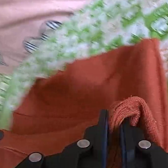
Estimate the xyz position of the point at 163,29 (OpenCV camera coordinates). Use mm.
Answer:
(89, -63, 154)

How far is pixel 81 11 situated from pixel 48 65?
0.157m

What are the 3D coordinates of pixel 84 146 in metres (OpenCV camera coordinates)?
(-0.001, 0.033, 0.079)

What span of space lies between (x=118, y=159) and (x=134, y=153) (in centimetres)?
3.5

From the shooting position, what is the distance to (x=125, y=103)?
114 millimetres

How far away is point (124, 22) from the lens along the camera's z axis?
0.704 feet

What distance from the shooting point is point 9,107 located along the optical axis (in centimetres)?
57.1

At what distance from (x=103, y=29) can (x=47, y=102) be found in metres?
0.174

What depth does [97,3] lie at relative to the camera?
1.033 feet

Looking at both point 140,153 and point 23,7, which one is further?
point 23,7

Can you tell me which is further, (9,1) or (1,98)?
(1,98)

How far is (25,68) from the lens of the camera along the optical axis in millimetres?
537

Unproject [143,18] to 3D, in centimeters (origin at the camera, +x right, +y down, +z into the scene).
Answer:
(7.5, -8.6, 18.2)

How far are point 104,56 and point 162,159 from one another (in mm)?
178

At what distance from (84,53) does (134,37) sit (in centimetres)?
11.3

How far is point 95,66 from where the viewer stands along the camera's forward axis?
22.9cm

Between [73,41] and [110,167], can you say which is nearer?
[110,167]

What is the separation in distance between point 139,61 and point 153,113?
0.056m

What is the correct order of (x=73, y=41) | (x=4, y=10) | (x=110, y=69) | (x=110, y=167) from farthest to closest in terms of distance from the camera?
(x=4, y=10)
(x=73, y=41)
(x=110, y=69)
(x=110, y=167)

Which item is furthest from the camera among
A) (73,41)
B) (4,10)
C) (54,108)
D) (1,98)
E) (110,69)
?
(1,98)

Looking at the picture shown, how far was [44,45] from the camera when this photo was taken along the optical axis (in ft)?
1.465

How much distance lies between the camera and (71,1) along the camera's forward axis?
0.354 m

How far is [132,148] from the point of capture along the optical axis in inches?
3.02
